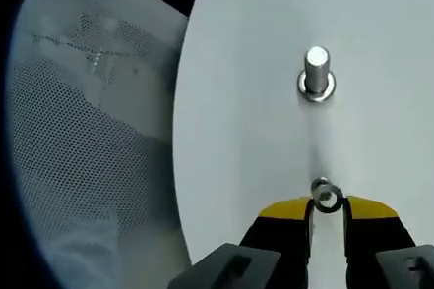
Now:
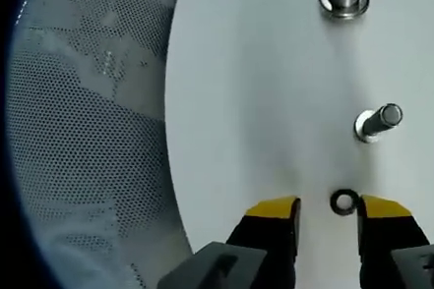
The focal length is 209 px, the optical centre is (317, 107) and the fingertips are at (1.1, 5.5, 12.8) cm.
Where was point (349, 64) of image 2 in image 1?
[316, 138]
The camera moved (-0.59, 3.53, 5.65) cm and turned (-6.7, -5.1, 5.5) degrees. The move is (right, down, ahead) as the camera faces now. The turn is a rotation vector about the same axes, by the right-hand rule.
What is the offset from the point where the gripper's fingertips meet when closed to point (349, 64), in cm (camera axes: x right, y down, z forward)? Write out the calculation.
In image 1: (316, 138)
Lens distortion: small
With the camera's turn undone = (316, 138) rotated by (6.7, 5.1, -5.5) degrees = (336, 112)
Disparity in y = 112 - 64 = 48 px
Pixels from centre = 112 - 107 = 5 px
Depth = (focal length · move down - pixels from centre · move ahead) / disparity = (209 · 3.53 - 5 · 5.65) / 48 = (737.77 - 28.25) / 48 = 709.52 / 48 = 14.8 cm
Right of the camera = (x - centre x) · depth / focal length = (349 - 317) · 14.8 / 209 = 2.3 cm
Down from the camera = (y - centre y) · depth / focal length = (64 - 107) · 14.8 / 209 = -3.0 cm
Offset = (right, down, depth) - fingertips = (2.3, -3.0, 14.8) - (1.1, 5.5, 12.8) = (1.2, -8.5, 2.0) cm
Between the fingers? no
